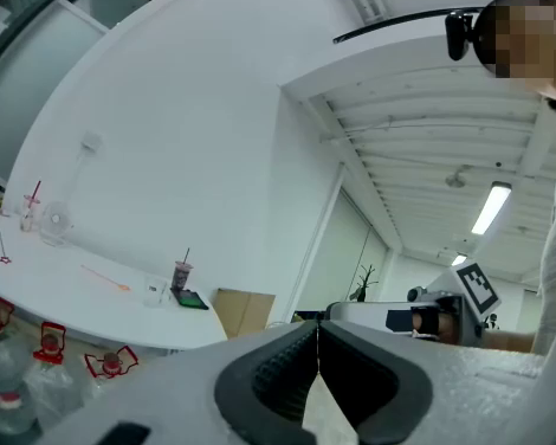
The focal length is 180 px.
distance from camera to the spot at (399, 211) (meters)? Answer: In this image, the depth of the spot at (399, 211) is roughly 2.90 meters.
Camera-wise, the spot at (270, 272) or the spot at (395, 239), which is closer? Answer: Between the spot at (270, 272) and the spot at (395, 239), the lens is nearest to the spot at (270, 272).
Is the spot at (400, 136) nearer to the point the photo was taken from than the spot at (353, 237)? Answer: Yes
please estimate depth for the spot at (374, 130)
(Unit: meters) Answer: From where the picture was taken, the spot at (374, 130) is about 1.64 meters away.
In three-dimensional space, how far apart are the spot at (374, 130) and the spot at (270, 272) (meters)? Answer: The spot at (374, 130) and the spot at (270, 272) are 1.84 meters apart.
